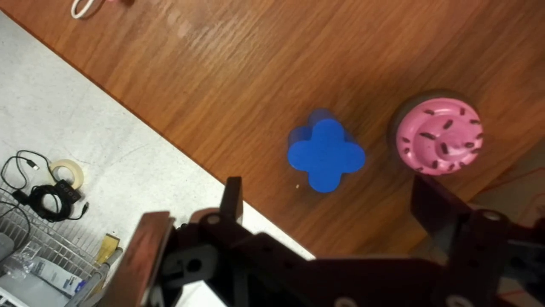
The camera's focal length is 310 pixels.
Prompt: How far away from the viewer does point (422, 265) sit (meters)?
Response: 0.09 m

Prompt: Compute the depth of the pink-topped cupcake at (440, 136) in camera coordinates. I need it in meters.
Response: 0.16 m

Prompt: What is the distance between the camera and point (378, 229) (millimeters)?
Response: 229 mm

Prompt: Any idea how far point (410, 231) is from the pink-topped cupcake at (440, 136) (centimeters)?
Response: 10 cm

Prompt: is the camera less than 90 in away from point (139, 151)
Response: yes

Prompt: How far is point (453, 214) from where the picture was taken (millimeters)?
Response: 126 mm

